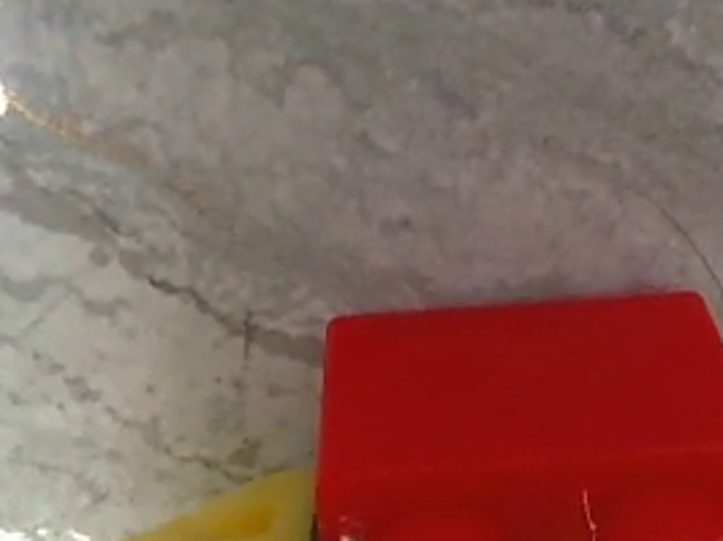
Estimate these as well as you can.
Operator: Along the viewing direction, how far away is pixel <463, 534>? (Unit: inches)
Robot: roughly 3 in
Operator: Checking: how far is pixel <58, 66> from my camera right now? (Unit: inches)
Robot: roughly 3 in
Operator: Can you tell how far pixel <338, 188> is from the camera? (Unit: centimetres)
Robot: roughly 8 cm
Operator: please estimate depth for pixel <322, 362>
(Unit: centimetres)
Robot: roughly 9 cm
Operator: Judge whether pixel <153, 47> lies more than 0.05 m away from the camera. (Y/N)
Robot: Y
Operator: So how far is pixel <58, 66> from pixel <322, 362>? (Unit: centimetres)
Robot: roughly 3 cm
